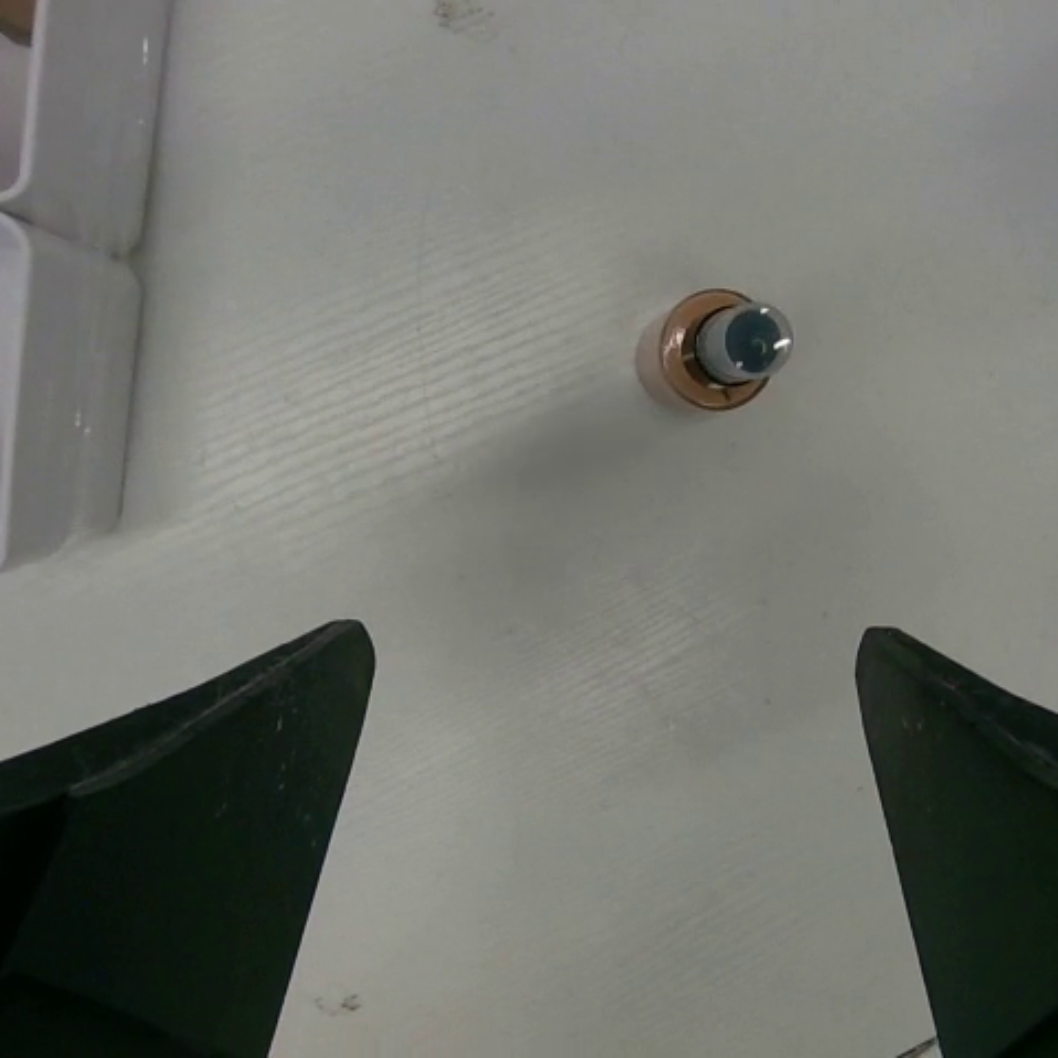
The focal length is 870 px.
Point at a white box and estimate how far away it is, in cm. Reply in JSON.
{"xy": [45, 309], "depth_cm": 21.8}
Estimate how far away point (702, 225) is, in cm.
30.3
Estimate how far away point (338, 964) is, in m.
0.320
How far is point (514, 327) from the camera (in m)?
0.298
